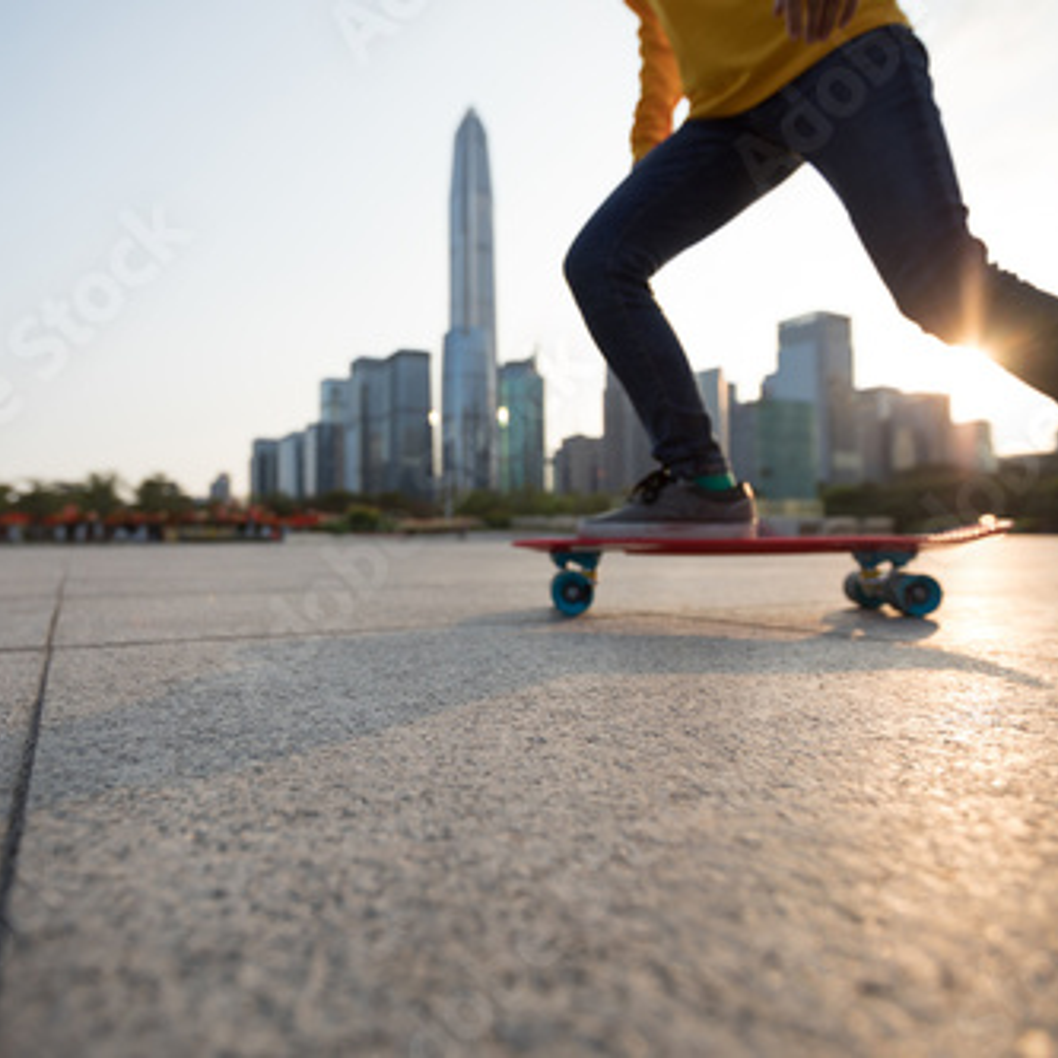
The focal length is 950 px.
real-world larger the skateboard at (862, 583)/the sneaker at (675, 513) - the skateboard
depth at the sneaker at (675, 513) - 1.4m
which nearer the skateboard at (862, 583) or the blue jeans at (903, 243) - the blue jeans
